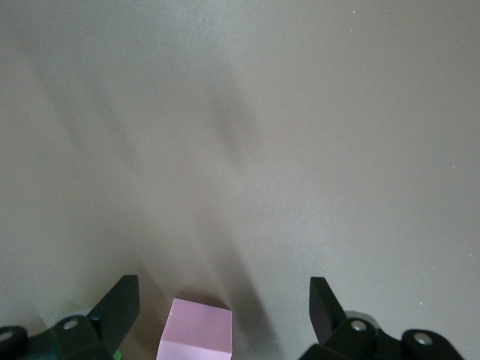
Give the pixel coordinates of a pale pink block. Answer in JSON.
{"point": [196, 334]}
